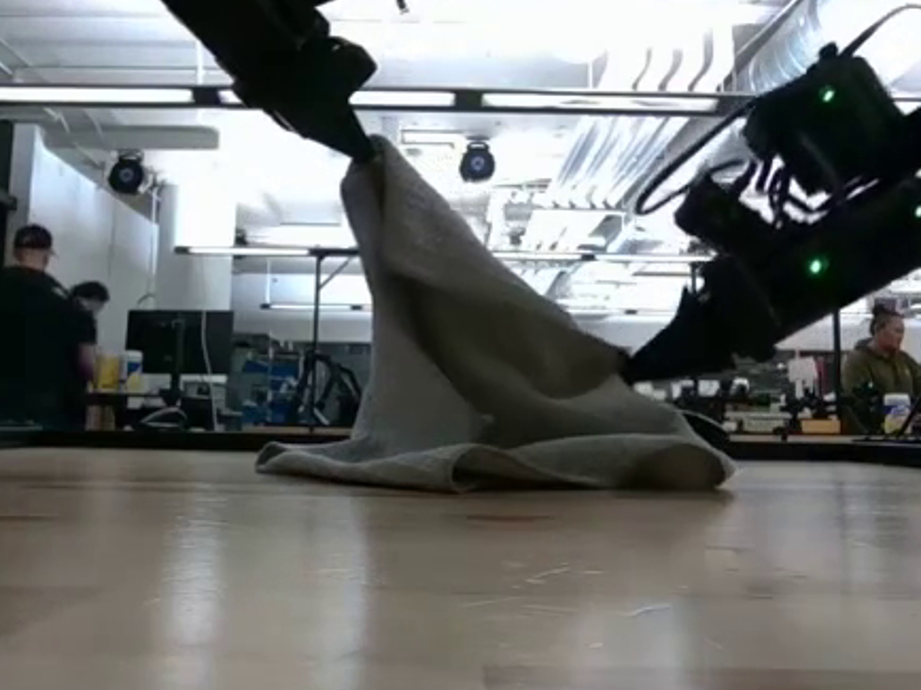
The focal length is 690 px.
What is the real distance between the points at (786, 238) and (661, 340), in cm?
9.4
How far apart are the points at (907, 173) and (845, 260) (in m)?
0.059
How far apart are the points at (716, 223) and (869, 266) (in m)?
0.086
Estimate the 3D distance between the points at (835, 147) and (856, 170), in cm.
2.0
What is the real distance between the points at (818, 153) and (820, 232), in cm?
4.6
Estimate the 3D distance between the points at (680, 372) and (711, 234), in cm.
8.8
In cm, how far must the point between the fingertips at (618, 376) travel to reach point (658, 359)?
3.2
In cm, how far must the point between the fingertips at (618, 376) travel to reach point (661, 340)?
4.0
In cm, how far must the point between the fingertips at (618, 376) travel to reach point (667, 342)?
4.2
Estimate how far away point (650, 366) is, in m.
0.451
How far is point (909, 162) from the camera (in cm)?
39.5
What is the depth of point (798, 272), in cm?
40.4
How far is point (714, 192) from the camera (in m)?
0.410
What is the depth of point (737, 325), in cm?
35.7
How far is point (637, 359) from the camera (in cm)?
45.6
